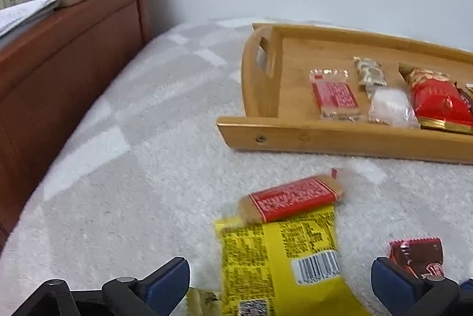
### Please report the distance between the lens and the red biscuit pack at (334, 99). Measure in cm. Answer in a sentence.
From where the picture was taken, the red biscuit pack at (334, 99) is about 28.0 centimeters away.

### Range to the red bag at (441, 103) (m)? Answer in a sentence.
The range from the camera to the red bag at (441, 103) is 0.253 meters.

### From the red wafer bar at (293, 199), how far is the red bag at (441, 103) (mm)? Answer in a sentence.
The real-world distance between the red wafer bar at (293, 199) and the red bag at (441, 103) is approximately 161 millimeters.

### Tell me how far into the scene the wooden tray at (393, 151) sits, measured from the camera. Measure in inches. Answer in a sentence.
The wooden tray at (393, 151) lies at roughly 9.5 inches from the camera.

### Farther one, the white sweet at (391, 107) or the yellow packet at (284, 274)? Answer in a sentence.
Out of the white sweet at (391, 107) and the yellow packet at (284, 274), the one further from the camera is the white sweet.

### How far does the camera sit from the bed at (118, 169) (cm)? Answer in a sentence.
From the lens, the bed at (118, 169) is about 24.6 centimeters away.

